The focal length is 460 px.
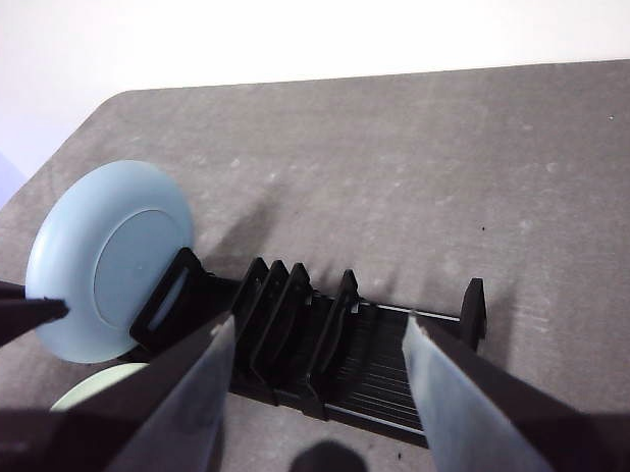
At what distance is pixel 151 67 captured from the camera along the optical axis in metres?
0.884

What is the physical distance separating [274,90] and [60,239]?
51.1 centimetres

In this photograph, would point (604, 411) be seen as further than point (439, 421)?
Yes

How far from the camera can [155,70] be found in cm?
88.8

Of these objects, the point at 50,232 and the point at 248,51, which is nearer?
the point at 50,232

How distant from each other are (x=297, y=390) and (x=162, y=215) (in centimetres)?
20.6

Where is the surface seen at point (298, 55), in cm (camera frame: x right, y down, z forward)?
(-2.7, -29.3, 74.7)

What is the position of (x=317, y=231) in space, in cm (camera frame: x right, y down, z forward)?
(0.3, -0.5, 54.7)

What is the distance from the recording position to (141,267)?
1.424 feet

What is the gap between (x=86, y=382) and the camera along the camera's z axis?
1.570 feet

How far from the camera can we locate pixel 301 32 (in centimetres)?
71.2

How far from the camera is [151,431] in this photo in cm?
7.8

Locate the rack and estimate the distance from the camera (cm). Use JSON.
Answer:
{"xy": [374, 359], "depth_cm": 41.6}

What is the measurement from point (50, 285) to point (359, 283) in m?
0.279

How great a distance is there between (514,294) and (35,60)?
1.045 meters

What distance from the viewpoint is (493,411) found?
80 millimetres

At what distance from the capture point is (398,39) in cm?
66.3

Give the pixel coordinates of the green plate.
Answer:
[94, 384]

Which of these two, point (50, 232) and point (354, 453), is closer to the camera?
point (50, 232)
